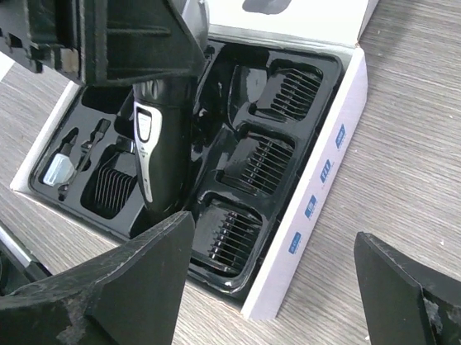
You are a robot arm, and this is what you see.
- the white box near <317, 26> from gripper fingertips: 20 cm
- fingertips to the black moulded tray near <266, 91> along approach axis: 17 cm
